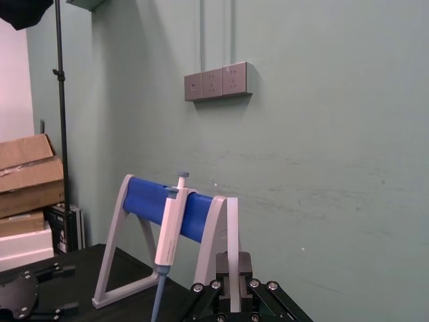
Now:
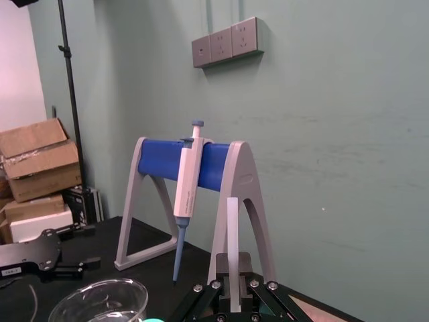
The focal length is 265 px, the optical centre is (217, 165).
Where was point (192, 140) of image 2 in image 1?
[176, 191]
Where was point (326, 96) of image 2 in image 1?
[308, 142]
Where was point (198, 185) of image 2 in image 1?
[181, 233]
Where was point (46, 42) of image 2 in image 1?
[41, 57]
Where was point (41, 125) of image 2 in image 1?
[27, 140]
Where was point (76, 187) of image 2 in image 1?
[59, 205]
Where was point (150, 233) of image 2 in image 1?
[131, 266]
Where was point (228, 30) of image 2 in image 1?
[219, 70]
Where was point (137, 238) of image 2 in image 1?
[118, 271]
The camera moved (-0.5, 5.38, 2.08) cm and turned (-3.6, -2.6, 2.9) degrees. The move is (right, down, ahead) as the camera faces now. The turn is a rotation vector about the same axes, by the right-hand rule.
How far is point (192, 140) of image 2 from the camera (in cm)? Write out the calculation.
Same point in image 1: (176, 191)
Lens distortion: small
Without the rotation = (176, 191) rotated by (3.6, 2.6, -2.9) degrees = (189, 176)
Shift in y = 176 - 140 = 36 px
Pixels from centre = 176 - 165 = 11 px
Depth = (focal length * move down - pixels from centre * move ahead) / shift = (265 * 5.38 - 11 * 2.08) / 36 = (1425.7 - 22.88) / 36 = 1402.82 / 36 = 39.0 cm
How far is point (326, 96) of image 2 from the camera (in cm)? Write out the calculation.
Same point in image 1: (308, 142)
Lens distortion: small
Without the rotation = (308, 142) rotated by (3.6, 2.6, -2.9) degrees = (321, 120)
Shift in y = 120 - 96 = 24 px
Pixels from centre = 120 - 165 = -45 px
Depth = (focal length * move down - pixels from centre * move ahead) / shift = (265 * 5.38 - (-45) * 2.08) / 24 = (1425.7 - (-93.6)) / 24 = 1519.3 / 24 = 63.3 cm
